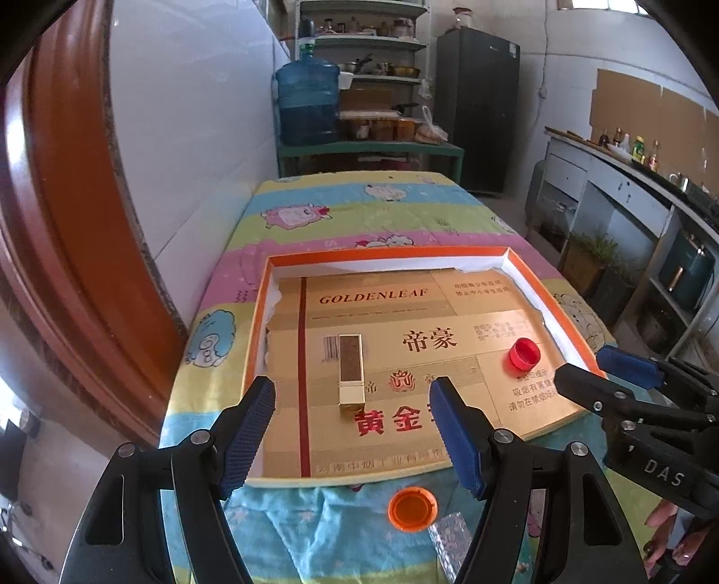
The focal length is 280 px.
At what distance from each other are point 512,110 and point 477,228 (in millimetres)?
2155

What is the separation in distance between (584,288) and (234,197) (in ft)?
4.89

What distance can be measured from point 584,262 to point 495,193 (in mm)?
1366

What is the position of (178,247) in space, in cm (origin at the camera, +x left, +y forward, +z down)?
(20.2, 26.6, -6.9)

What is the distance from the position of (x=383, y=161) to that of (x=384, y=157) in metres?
0.11

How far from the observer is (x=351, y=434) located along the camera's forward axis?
181mm

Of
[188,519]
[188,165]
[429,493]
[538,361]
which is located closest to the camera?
[188,519]

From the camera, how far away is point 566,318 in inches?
8.73

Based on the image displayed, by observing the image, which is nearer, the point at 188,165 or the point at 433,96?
the point at 188,165

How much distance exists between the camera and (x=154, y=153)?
0.635 feet

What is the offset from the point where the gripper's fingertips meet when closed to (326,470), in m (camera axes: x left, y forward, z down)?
(0.018, 0.030, 0.073)

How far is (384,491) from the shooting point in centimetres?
15.0

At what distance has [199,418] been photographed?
0.600 feet

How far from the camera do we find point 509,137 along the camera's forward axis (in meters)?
1.73

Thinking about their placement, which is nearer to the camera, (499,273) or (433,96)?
(499,273)

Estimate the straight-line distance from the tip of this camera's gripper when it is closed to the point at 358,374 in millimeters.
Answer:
66

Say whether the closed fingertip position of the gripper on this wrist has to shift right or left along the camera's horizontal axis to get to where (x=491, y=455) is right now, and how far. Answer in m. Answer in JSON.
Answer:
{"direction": "right", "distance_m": 0.042}

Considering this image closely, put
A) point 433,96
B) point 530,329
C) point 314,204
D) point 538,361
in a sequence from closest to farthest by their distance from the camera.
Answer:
point 538,361 → point 530,329 → point 314,204 → point 433,96

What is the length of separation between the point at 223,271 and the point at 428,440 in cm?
30.7

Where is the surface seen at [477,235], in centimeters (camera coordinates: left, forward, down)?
(-20.0, 41.0, -11.9)

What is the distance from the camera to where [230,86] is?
0.38m

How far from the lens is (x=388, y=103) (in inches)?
39.66

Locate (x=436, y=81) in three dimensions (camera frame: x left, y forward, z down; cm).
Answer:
(-66.4, 161.1, -182.7)

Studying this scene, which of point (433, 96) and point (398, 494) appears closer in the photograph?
point (398, 494)

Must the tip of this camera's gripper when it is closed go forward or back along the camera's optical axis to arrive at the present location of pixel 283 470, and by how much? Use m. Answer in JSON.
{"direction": "forward", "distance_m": 0.029}

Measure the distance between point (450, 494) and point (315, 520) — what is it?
89 mm

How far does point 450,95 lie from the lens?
1.56m
